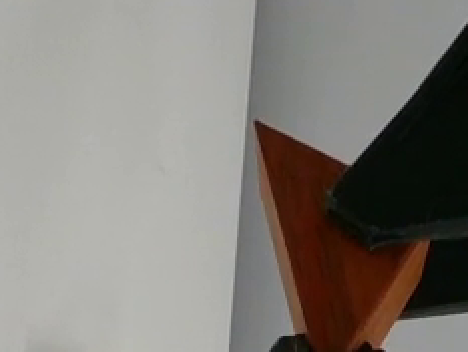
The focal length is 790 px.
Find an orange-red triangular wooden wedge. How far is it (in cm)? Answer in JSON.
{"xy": [346, 288], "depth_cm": 14.0}
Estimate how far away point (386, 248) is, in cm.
14.5
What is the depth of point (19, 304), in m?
0.413
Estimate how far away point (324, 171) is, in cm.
15.4
